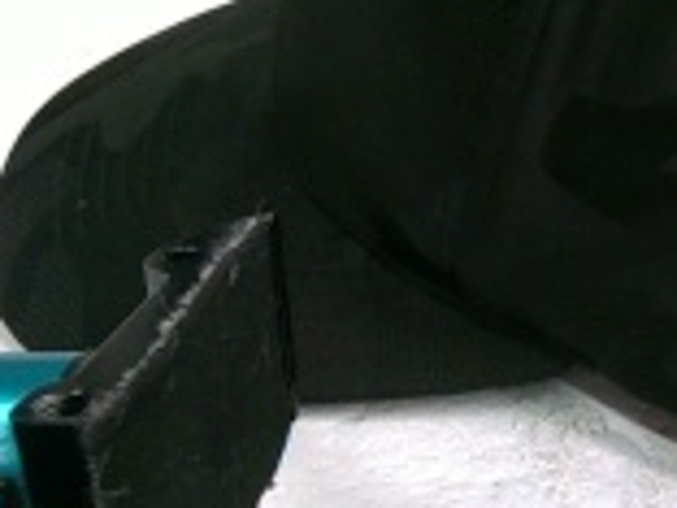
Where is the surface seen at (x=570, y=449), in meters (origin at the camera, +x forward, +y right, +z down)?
(0.161, 0.040, 0.034)

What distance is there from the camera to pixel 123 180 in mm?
214

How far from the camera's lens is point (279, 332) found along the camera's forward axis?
9.8 cm

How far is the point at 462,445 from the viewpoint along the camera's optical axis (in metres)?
0.165

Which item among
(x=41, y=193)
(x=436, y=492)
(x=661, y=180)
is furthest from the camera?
(x=41, y=193)

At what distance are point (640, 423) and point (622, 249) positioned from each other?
1.61 inches

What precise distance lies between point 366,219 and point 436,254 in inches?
0.88

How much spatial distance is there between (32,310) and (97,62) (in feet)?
0.357

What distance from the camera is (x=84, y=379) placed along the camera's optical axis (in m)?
0.074

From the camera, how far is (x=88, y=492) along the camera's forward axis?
69mm

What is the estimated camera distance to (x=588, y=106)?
0.130 m

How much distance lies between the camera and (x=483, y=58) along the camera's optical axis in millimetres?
139

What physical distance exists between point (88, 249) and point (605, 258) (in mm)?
109

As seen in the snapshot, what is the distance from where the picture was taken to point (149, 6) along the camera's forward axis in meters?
0.309

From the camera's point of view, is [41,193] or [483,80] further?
[41,193]

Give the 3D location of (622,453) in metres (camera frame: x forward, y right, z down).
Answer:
(0.157, 0.049, 0.035)

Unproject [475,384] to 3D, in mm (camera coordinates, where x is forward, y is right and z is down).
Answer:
(167, 25, 23)

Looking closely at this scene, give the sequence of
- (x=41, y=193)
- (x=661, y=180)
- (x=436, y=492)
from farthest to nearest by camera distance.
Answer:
(x=41, y=193) > (x=436, y=492) > (x=661, y=180)

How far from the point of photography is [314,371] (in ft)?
0.578

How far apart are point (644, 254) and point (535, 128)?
0.99 inches

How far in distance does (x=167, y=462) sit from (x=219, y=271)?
1.8 centimetres

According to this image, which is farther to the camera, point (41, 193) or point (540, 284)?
point (41, 193)
